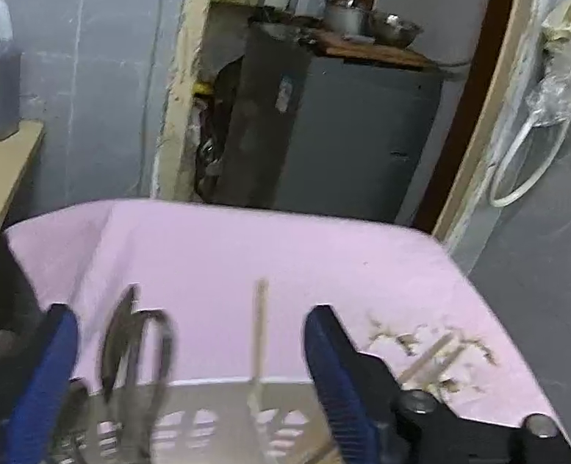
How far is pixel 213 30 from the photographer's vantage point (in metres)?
1.905

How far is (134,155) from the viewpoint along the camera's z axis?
2.508 feet

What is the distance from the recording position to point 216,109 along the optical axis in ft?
5.859

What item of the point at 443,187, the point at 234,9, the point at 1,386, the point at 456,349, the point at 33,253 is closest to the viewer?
the point at 1,386

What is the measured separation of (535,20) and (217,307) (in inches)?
36.48

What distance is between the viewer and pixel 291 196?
1.364m

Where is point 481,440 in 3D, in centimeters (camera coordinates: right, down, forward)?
(4.1, 4.1, 7.7)

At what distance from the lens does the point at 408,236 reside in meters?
0.657

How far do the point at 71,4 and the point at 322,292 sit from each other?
0.563 meters

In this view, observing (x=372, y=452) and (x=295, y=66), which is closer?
(x=372, y=452)

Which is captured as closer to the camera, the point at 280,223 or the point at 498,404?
the point at 498,404

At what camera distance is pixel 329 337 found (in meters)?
0.103

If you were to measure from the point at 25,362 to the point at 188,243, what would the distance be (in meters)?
0.397

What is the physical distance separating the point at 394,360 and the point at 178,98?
0.547 metres

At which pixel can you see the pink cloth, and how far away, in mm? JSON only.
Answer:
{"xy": [236, 260], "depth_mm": 491}

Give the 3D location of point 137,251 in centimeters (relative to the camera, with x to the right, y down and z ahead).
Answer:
(-14.7, 2.0, 43.5)

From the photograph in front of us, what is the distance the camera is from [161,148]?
77.7cm

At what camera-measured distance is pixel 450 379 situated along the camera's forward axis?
452 millimetres
